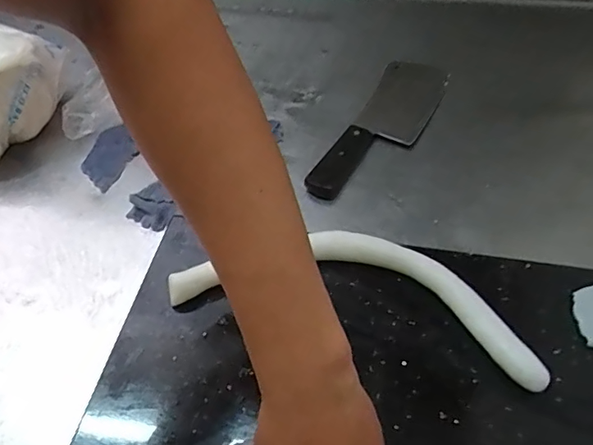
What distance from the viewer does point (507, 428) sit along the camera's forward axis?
392mm

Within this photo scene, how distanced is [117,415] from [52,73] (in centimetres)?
45.0

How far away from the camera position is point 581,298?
46.1cm

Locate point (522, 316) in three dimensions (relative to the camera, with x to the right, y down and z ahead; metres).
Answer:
(0.203, 0.084, 0.452)

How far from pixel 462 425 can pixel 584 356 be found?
129 millimetres

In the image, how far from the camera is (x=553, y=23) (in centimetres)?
85.1

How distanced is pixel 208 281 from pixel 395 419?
0.203m

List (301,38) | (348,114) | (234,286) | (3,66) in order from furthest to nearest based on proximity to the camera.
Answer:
1. (301,38)
2. (348,114)
3. (3,66)
4. (234,286)

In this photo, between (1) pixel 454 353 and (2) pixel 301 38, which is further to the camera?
(2) pixel 301 38

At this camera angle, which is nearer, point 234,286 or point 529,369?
point 234,286

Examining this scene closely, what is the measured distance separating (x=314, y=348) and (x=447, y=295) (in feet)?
0.762

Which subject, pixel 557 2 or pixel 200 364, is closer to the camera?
pixel 200 364

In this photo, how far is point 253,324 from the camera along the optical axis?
0.263m

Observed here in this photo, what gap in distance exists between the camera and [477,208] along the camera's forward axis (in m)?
0.540

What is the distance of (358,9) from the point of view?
872 millimetres

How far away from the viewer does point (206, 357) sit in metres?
0.433

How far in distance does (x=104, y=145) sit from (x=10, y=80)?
129 millimetres

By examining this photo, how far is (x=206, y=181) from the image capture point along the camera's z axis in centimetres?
25.3

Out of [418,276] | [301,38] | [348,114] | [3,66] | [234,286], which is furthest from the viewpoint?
[301,38]

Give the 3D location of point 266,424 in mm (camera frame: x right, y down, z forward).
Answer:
(-17, 112, 273)

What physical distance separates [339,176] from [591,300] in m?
0.275

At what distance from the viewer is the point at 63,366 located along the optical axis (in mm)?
461

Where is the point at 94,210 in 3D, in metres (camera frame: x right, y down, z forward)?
(-0.238, -0.014, 0.573)
